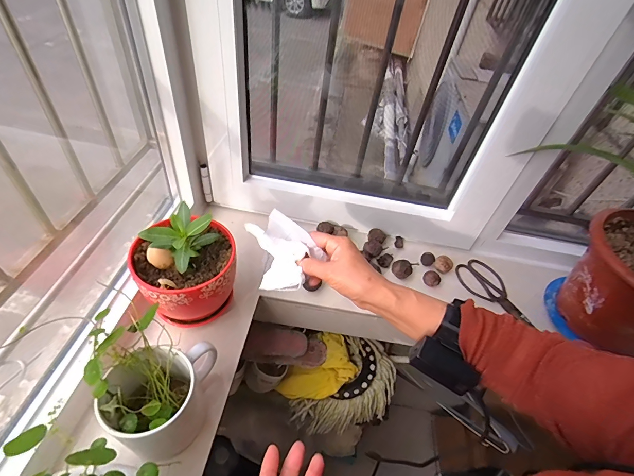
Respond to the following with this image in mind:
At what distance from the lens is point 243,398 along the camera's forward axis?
0.816 meters

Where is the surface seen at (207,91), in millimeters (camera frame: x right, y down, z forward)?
(-184, -246, 565)

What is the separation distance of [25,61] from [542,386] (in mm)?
886

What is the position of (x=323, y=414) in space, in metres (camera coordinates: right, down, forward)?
(0.015, 0.378, 0.719)

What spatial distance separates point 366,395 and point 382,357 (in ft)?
0.292

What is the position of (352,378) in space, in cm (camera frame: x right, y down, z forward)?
(7.8, 30.9, 73.9)

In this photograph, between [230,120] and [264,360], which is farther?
[264,360]

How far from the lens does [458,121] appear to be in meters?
1.441

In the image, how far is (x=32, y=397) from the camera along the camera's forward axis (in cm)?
40.9

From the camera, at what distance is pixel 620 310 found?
0.488m

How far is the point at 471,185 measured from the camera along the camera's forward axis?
2.083 ft

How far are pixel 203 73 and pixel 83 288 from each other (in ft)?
1.469

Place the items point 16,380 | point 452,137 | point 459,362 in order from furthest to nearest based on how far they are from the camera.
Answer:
point 452,137, point 16,380, point 459,362

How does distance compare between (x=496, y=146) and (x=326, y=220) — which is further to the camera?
(x=326, y=220)

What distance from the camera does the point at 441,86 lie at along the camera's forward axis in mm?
1608

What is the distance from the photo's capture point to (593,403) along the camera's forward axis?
0.272 m

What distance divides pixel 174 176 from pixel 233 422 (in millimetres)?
575

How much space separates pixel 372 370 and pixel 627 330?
1.465ft

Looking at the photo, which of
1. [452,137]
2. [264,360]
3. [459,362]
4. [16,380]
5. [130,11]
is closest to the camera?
[459,362]

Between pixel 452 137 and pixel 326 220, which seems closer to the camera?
pixel 326 220

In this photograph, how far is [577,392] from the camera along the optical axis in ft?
0.942

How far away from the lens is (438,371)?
357 mm

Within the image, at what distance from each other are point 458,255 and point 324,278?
43.4 cm
